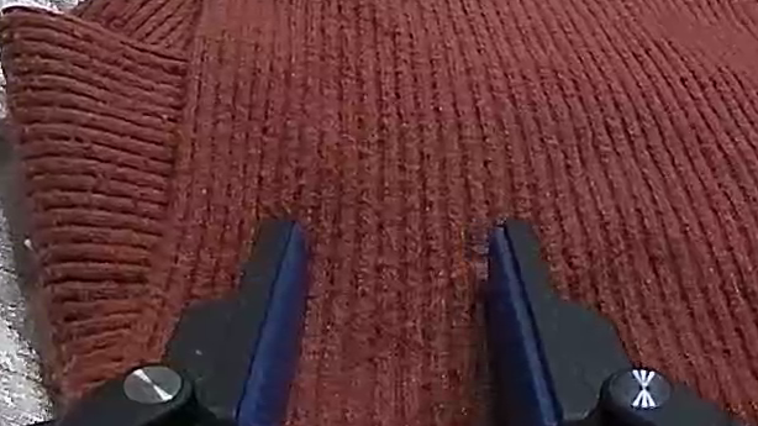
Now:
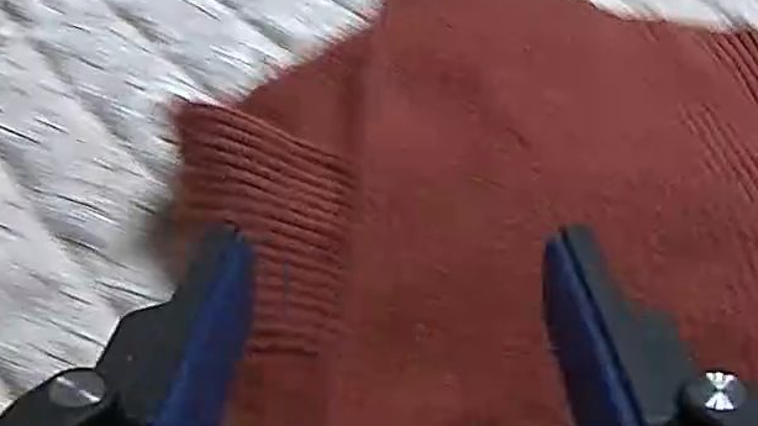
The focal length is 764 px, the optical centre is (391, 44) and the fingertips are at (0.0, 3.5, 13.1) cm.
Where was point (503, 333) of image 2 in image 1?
[369, 250]
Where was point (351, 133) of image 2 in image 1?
[195, 33]
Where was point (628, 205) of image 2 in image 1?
[518, 98]
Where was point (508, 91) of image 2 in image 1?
out of view
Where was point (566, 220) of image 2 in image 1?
[449, 122]
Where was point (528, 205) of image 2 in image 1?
[400, 102]
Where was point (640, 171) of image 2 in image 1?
[531, 61]
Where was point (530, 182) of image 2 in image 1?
[402, 77]
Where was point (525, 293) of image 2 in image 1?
[394, 204]
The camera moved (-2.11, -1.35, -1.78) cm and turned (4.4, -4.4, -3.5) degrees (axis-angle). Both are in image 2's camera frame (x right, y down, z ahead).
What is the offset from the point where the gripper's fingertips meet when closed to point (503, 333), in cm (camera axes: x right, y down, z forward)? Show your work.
Same point in image 1: (369, 250)
Lens distortion: too large to triangulate
Depth ≈ 14.2 cm
Right of the camera ≈ 2.2 cm
Down from the camera ≈ 5.7 cm
From the fingertips = (right, down, depth) - fingertips = (2.2, 5.7, 14.2) - (0.0, 3.5, 13.1) = (2.2, 2.2, 1.1) cm
If I closed now, would that point be between the fingertips? no
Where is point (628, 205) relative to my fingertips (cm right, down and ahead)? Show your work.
Same point in image 1: (518, 98)
Lens distortion: too large to triangulate
Depth ≈ 17.6 cm
Right of the camera ≈ 5.7 cm
Down from the camera ≈ 3.9 cm
From the fingertips = (right, down, depth) - fingertips = (5.7, 3.9, 17.6) - (0.0, 3.5, 13.1) = (5.7, 0.4, 4.5) cm
If I closed now, would that point be between the fingertips? no
